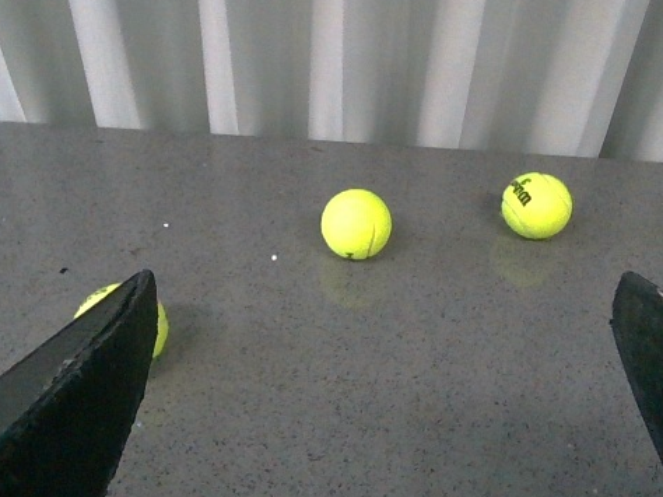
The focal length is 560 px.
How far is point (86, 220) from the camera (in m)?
0.578
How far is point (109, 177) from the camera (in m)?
0.652
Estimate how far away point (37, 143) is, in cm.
71.4
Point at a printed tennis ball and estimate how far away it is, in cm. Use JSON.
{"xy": [355, 219], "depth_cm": 51.4}
